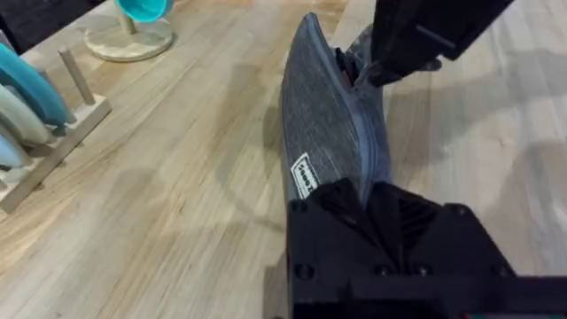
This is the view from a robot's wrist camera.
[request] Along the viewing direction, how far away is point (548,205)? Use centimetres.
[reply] 29.2 centimetres.
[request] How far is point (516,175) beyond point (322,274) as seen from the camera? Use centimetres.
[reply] 18.7 centimetres.
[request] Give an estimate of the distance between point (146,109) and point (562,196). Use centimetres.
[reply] 40.7 centimetres.
